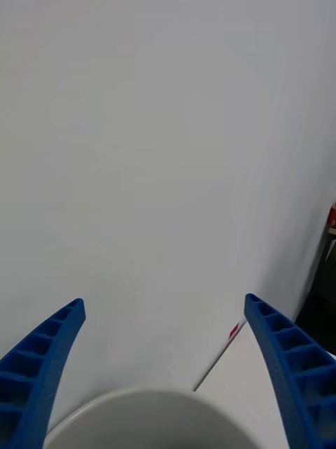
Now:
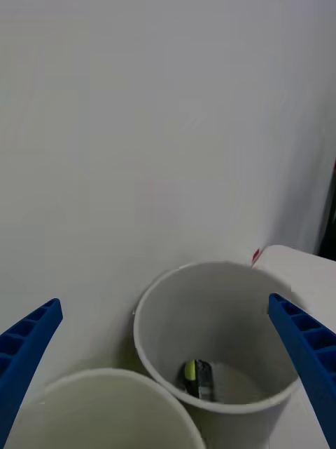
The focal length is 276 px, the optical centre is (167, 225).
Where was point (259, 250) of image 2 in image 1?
[238, 325]
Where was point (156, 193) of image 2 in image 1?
[65, 292]
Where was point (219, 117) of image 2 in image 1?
[197, 169]
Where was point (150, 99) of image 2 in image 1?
[57, 131]
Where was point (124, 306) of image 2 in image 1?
out of view
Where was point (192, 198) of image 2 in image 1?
[142, 286]
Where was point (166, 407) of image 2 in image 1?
out of view
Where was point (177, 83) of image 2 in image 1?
[122, 110]
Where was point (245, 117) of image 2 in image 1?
[236, 170]
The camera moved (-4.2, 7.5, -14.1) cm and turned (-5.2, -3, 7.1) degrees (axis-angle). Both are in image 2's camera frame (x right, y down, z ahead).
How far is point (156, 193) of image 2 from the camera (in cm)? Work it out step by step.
Same point in image 1: (65, 292)
Lens distortion: small
Corrected for the turn = (65, 292) rotated by (5.2, 3, -7.1) degrees = (90, 276)
Parallax in y = 276 - 193 = 83 px
Pixels from centre = 276 - 225 = 51 px
Depth = (focal length * move down - pixels from centre * move ahead) / parallax = (276 * 7.5 - 51 * (-14.1)) / 83 = (2070 - (-719.1)) / 83 = 2789.1 / 83 = 33.6 cm
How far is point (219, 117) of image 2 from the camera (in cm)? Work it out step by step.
Same point in image 1: (197, 169)
Lens distortion: small
Corrected for the turn = (197, 169) rotated by (5.2, 3, -7.1) degrees = (204, 138)
Parallax in y = 138 - 117 = 21 px
Pixels from centre = 138 - 225 = -87 px
Depth = (focal length * move down - pixels from centre * move ahead) / parallax = (276 * 7.5 - (-87) * (-14.1)) / 21 = (2070 - 1226.7) / 21 = 843.3 / 21 = 40.2 cm
